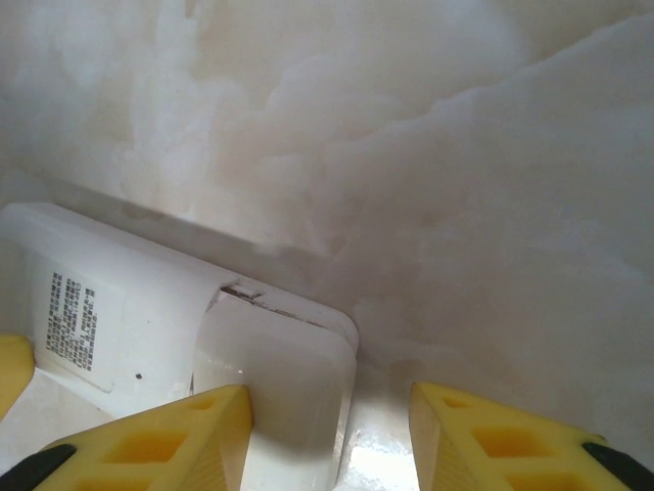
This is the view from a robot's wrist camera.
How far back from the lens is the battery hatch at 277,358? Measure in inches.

Maybe 3.7 inches.

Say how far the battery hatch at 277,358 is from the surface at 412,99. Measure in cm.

The distance is about 6.8 centimetres.

